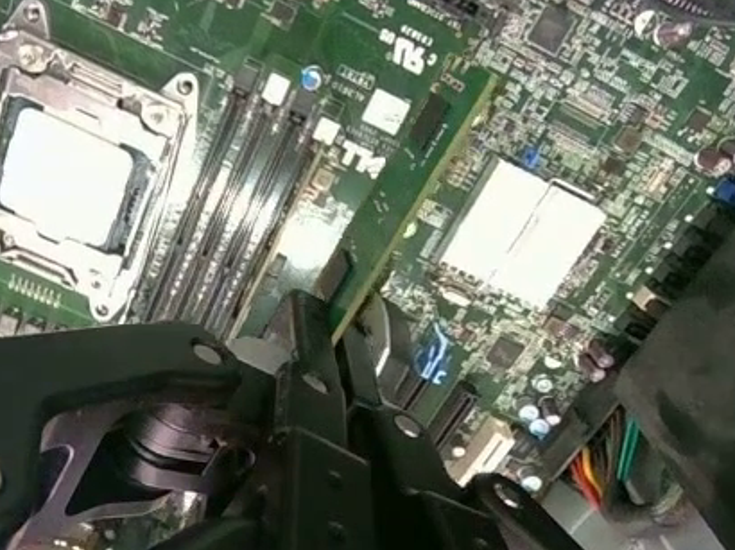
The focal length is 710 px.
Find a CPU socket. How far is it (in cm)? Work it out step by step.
Location: (77, 153)
Opposite edges: (17, 264), (106, 69)
Apparent size = sqrt((106 - 17)^2 + (264 - 69)^2) = 214 px
True size: about 8.3 cm
Depth = focal length * true size / apparent size = 710 * 8.3 / 214 = 27.5 cm
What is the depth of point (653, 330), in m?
0.25
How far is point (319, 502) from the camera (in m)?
0.09
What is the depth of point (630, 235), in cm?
26.0
